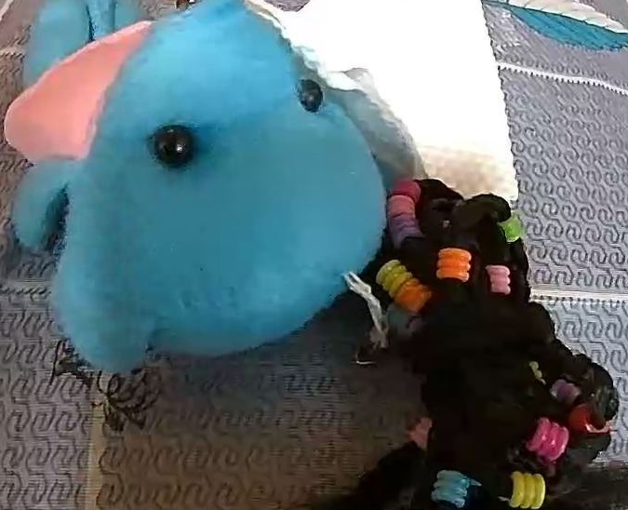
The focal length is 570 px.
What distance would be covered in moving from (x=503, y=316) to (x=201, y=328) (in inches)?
2.34

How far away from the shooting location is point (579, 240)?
16.1cm

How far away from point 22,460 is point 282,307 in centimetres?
7.3

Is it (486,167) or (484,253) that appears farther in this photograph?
(486,167)

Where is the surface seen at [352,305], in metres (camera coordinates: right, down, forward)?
(0.010, 0.013, 0.143)

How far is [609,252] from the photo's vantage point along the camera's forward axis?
0.160 metres

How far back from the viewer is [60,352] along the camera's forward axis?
0.130 meters

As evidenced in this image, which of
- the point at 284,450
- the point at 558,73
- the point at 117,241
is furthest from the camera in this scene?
the point at 558,73

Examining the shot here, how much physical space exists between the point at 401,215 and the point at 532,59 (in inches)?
5.06

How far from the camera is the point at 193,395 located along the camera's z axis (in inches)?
5.00

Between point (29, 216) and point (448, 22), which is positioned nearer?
point (29, 216)

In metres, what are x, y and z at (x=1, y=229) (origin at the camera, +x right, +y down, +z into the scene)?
(-0.090, -0.012, 0.148)

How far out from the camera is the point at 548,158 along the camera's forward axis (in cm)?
18.0

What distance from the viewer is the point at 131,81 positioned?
0.102 metres

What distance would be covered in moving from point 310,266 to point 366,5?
151mm

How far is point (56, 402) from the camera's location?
0.405ft

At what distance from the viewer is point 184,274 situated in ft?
0.319

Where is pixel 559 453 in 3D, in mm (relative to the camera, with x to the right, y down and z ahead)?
(45, 36, 95)

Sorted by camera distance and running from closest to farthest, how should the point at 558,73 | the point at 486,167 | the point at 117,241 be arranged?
the point at 117,241 < the point at 486,167 < the point at 558,73

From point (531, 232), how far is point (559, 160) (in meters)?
0.037

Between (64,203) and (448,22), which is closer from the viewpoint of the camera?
(64,203)

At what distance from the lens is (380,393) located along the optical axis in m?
0.130

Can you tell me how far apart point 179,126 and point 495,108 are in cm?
12.8
